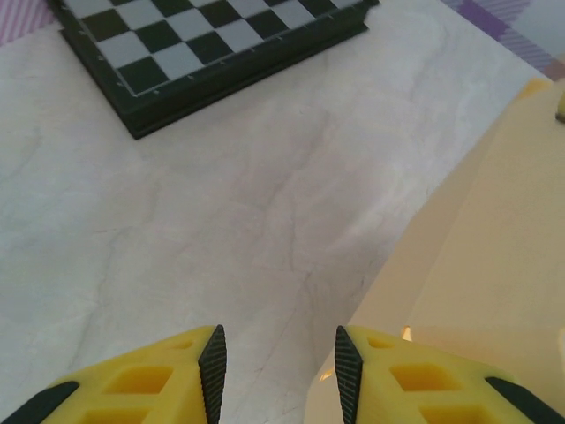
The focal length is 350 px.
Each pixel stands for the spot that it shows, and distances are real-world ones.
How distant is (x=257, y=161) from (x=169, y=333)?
0.193m

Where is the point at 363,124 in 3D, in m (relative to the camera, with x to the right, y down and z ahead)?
(0.104, -0.108, 0.420)

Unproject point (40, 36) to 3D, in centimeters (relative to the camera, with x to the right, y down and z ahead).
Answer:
(-27.6, -20.5, 39.9)

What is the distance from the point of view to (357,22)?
0.462 metres

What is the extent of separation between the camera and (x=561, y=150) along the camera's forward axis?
0.120 metres

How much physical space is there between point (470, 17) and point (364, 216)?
1.388 feet

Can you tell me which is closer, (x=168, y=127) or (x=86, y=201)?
(x=86, y=201)

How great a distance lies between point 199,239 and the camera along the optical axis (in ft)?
1.100

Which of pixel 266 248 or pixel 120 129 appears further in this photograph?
pixel 120 129

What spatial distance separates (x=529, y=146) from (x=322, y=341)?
0.783 ft

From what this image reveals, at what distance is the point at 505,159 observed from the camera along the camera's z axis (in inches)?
5.49

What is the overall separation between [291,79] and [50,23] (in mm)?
295

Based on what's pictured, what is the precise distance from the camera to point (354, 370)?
74 millimetres

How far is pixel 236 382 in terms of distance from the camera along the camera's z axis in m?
0.292

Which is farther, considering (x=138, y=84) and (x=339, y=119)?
(x=339, y=119)

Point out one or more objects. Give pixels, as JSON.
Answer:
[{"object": "yellow-orange card", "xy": [494, 248]}]

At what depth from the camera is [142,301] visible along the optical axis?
0.306m

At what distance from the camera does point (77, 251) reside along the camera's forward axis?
314 mm
